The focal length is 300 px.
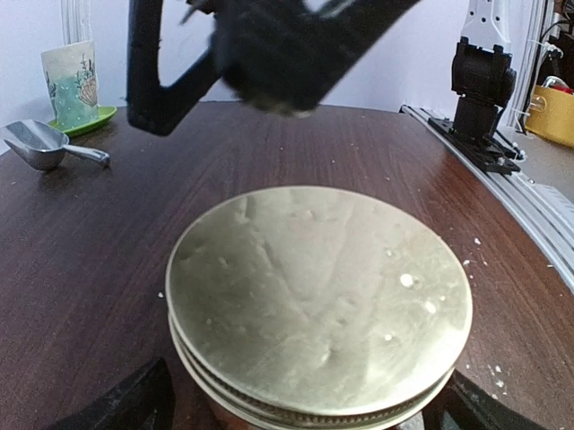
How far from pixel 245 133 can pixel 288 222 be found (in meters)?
0.302

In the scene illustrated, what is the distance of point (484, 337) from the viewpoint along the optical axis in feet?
0.428

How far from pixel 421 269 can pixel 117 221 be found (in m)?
0.206

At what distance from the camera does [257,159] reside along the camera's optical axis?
0.965 ft

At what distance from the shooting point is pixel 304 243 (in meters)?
0.080

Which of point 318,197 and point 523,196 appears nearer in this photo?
point 318,197

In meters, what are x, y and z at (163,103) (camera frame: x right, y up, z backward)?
(-0.043, 0.039, -0.087)

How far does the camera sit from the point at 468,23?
0.290 m

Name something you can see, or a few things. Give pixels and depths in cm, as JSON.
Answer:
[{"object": "upright lidded jar", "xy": [318, 305], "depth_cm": 6.5}]

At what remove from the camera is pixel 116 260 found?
0.165 metres

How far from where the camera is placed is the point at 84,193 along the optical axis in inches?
9.09

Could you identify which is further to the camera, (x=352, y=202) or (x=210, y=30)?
(x=210, y=30)

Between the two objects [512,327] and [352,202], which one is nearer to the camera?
[352,202]

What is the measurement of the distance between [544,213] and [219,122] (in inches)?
16.77

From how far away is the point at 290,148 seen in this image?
0.327 m

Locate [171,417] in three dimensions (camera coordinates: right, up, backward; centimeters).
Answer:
(-4.4, -6.9, -8.6)

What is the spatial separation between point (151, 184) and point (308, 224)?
0.684 feet

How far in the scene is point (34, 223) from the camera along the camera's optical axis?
0.189 metres
